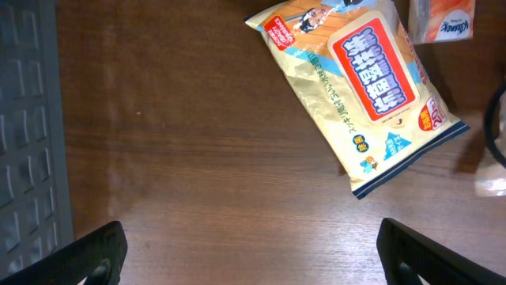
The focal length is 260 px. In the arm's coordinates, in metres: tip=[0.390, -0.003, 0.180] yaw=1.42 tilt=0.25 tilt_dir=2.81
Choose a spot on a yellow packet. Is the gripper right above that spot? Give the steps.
Yellow packet: pixel (340, 44)
Going straight down, the gripper lands at: (245, 137)
Error right in the image ≈ 0.086 m
Error up in the image ≈ 0.094 m
Image right, in the arm's axes = (cos(yaw), sin(yaw)) = (cos(1.42), sin(1.42)) = (0.150, 0.989)
Image up, in the arm's axes = (-sin(yaw), cos(yaw)) = (-0.989, 0.150)
Move = error right * image right + error up * image up = 0.086 * (0.150, 0.989) + 0.094 * (-0.989, 0.150) = (-0.080, 0.099) m
New position = tip + move = (0.390, -0.003) + (-0.080, 0.099) = (0.310, 0.096) m
Distance to move = sqrt((-0.080)^2 + 0.099^2) = 0.127 m
Lined up (within 0.02 m)? 0.127 >= 0.02, so no
